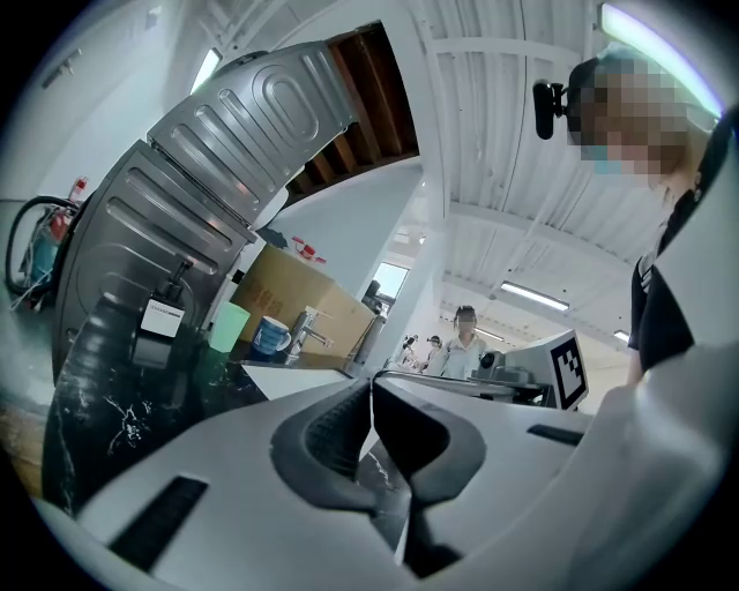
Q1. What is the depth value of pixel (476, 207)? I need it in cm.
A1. Pixel (476, 207) sits about 177.3 cm away.

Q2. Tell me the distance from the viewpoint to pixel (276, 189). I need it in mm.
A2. It's about 555 mm away.

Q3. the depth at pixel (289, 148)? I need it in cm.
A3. The camera is 51.4 cm from pixel (289, 148).

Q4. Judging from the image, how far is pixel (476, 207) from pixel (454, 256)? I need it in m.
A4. ~1.208 m

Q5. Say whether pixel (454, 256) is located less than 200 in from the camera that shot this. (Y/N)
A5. Y.

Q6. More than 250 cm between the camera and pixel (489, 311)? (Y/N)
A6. Y.

